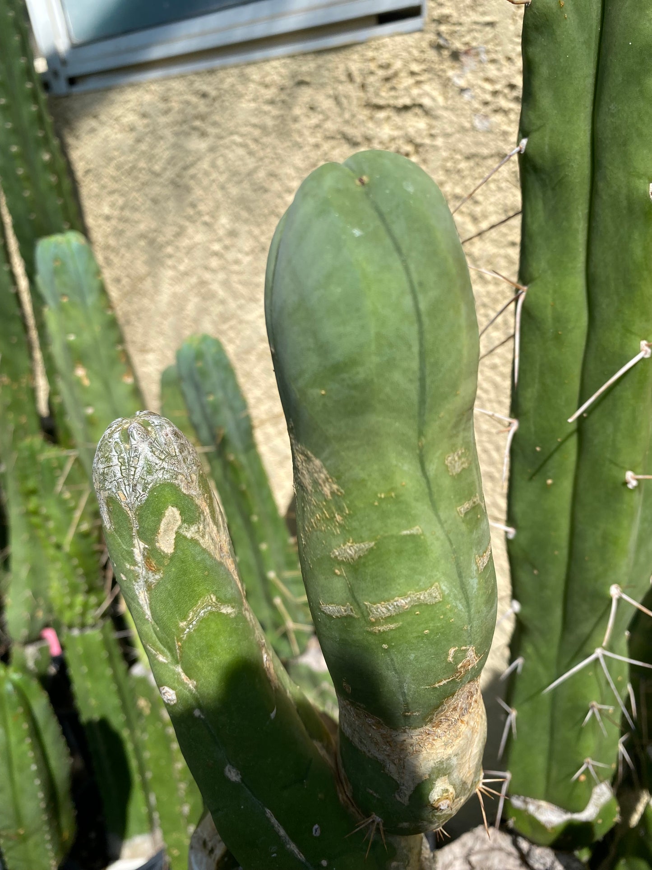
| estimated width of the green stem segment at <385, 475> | 2.0 in |
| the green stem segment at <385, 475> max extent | 7.5 in |
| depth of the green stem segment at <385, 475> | 9.5 in |
